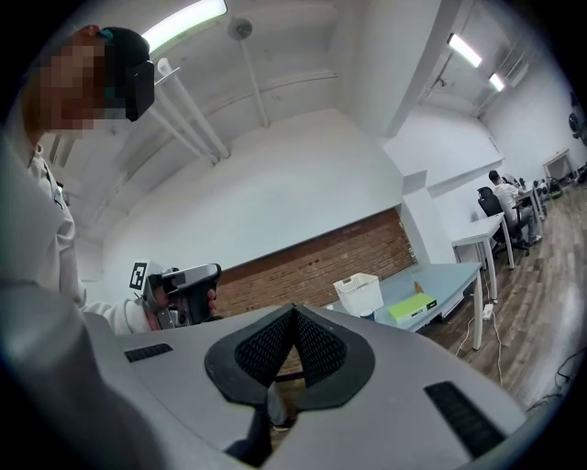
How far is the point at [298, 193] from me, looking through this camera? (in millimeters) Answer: around 1417 millimeters
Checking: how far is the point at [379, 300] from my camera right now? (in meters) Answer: around 0.789 meters
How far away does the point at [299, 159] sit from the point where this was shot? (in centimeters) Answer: around 151.8 centimeters
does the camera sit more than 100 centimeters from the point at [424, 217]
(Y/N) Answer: Y
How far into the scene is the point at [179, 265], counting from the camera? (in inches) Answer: around 51.8 inches
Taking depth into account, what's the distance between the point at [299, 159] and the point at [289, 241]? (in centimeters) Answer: around 98.2 centimeters
